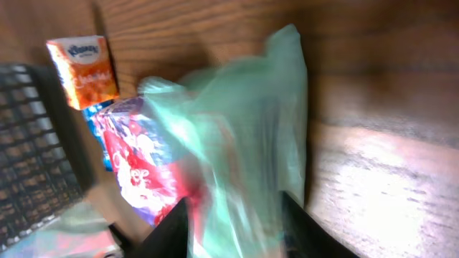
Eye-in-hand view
> Which way must you shift to be aligned with the orange snack packet near (80, 57): left or right? Use a full sentence.
The orange snack packet near (80, 57) is positioned to the gripper's left.
> Which direction along the image's vertical axis must the gripper shift to point at the orange snack packet near (80, 57)? Use a full sentence.
For the fingers to point right at the orange snack packet near (80, 57), the wrist-cam view says move up.
> Along the line the hand is pointing, how far ahead of the fingertips does the orange snack packet near (80, 57) lie? Use a full sentence.
The fingertips would draw even with the orange snack packet near (80, 57) after a forward move of 17.6cm.
